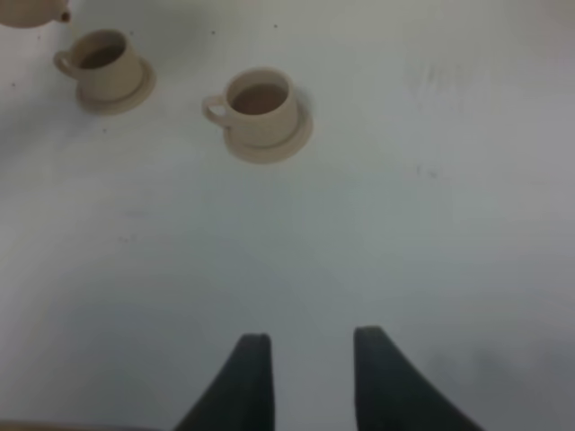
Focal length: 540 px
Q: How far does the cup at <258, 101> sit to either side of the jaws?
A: Left by 2.3 cm
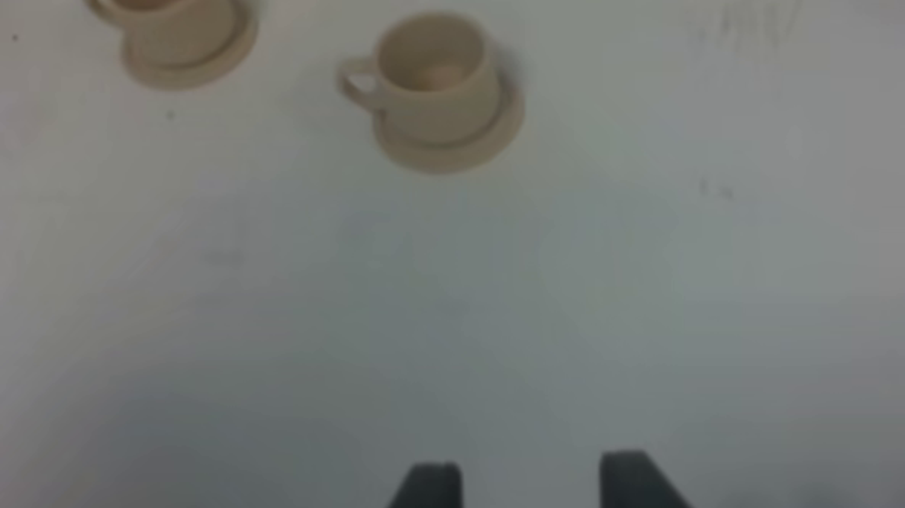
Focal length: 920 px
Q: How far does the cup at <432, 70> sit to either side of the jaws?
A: Left by 2.6 cm
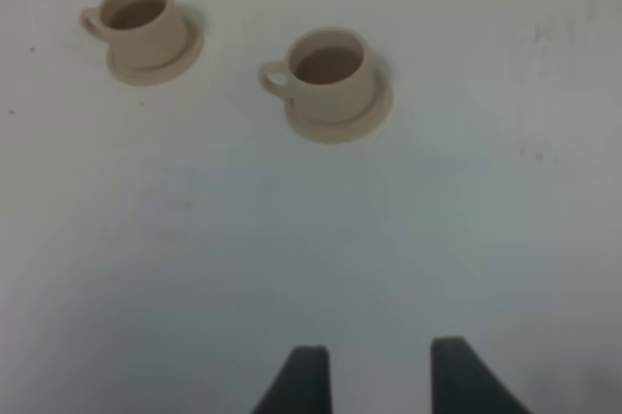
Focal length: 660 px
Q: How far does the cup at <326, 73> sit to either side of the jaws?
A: Left by 1.6 cm
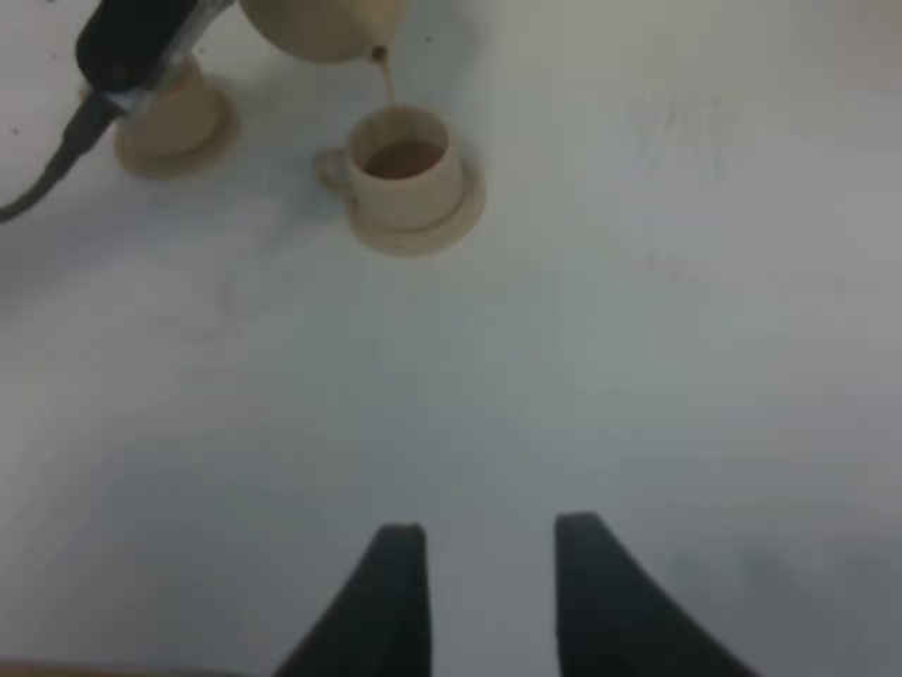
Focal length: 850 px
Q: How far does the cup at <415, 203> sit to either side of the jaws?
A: Left by 1.8 cm
